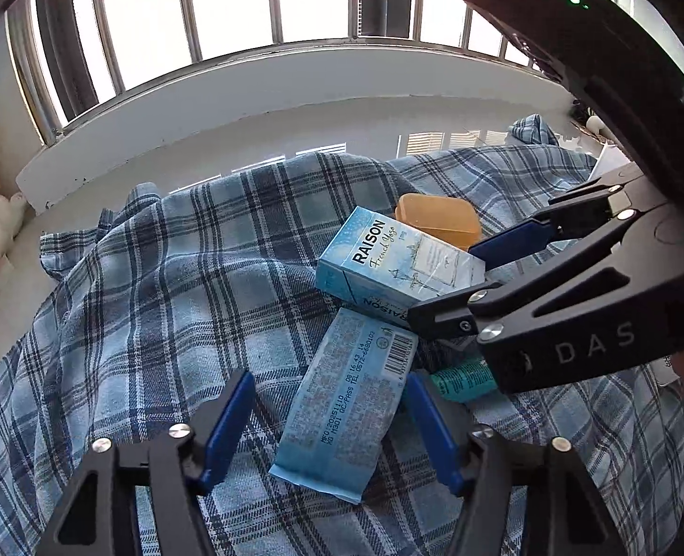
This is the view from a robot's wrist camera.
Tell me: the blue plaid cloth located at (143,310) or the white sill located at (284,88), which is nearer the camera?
The blue plaid cloth is the nearer one.
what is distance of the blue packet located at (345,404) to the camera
Its depth is about 10.9cm.
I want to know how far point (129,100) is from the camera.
That's 25.1cm.
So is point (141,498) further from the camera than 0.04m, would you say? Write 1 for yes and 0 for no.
1
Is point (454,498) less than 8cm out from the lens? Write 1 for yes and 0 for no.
0
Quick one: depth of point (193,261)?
I'd estimate 17.0cm.
